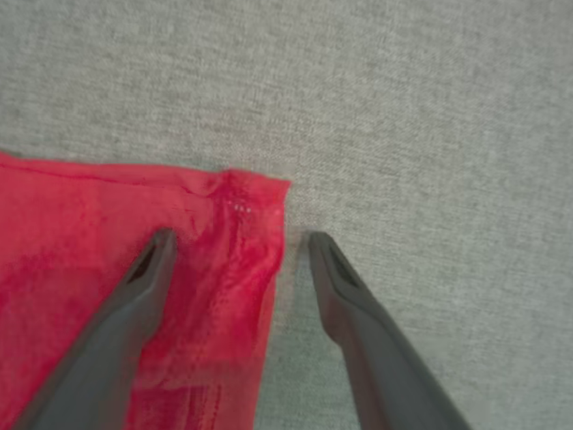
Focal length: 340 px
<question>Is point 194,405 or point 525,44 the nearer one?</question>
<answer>point 194,405</answer>
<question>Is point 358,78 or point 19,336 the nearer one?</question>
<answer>point 19,336</answer>
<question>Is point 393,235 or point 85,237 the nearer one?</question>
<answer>point 85,237</answer>
